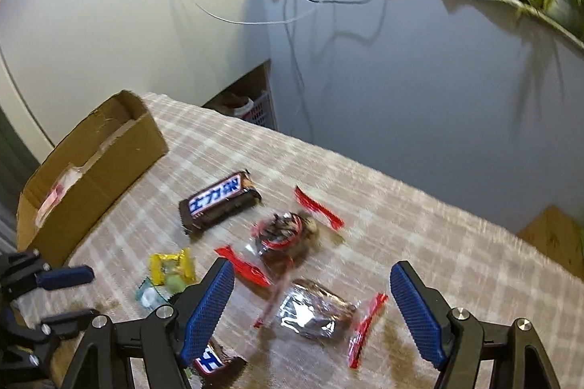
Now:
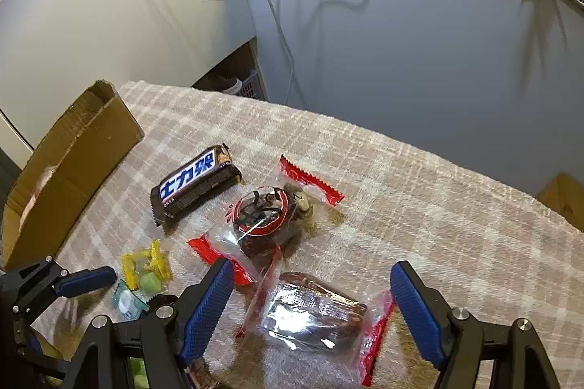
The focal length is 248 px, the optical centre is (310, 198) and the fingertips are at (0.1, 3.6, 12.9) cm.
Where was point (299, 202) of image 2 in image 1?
[309, 225]
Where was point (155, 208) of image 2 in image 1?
[184, 219]
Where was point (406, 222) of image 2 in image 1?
[392, 247]
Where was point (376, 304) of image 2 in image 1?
[364, 307]
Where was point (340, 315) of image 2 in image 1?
[336, 311]
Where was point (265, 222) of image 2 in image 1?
[283, 239]
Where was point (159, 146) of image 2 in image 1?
[184, 163]
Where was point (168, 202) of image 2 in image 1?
[197, 216]
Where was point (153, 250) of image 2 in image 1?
[183, 255]
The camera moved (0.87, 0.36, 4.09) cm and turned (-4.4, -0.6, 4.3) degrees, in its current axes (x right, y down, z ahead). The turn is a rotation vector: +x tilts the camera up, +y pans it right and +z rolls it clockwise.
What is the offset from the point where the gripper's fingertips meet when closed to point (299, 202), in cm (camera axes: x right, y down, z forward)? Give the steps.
In image 1: (309, 225)
Lens distortion: small
Corrected for the turn = (309, 225) rotated by (4.4, 0.6, -4.3) degrees = (313, 206)
Disparity in x = 313 - 299 = 14 px
Pixels from centre = 313 - 310 = 3 px
Depth = (focal length · move right - pixels from centre · move ahead) / disparity = (248 · 0.87 - 3 · 4.09) / 14 = (215.76 - 12.27) / 14 = 203.49 / 14 = 14.5 cm
Right of the camera = (x - centre x) · depth / focal length = (299 - 310) · 14.5 / 248 = -0.6 cm
Down from the camera = (y - centre y) · depth / focal length = (202 - 198) · 14.5 / 248 = 0.2 cm
Offset = (right, down, depth) - fingertips = (-0.6, 0.2, 14.5) - (0.1, 3.6, 12.9) = (-0.7, -3.4, 1.6) cm
Between the fingers? no
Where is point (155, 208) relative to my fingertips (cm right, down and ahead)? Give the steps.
In image 1: (184, 219)
Lens distortion: too large to triangulate
Estimated depth ≈ 16.1 cm
Right of the camera ≈ -11.8 cm
Down from the camera ≈ 0.8 cm
Offset = (right, down, depth) - fingertips = (-11.8, 0.8, 16.1) - (0.1, 3.6, 12.9) = (-11.9, -2.8, 3.2) cm
Between the fingers? no
